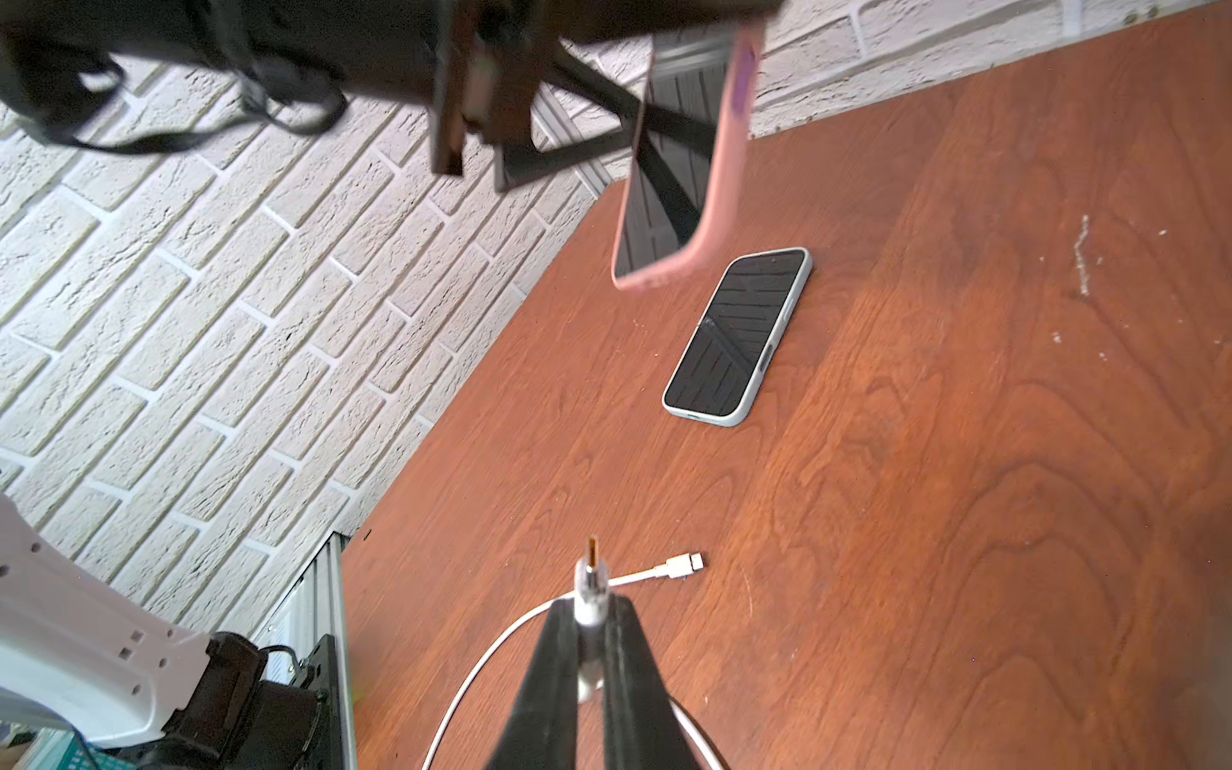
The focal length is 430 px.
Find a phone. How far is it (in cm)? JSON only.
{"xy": [720, 370], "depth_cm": 33.4}
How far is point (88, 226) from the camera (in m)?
0.489
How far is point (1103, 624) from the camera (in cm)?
15.3
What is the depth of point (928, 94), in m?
0.370
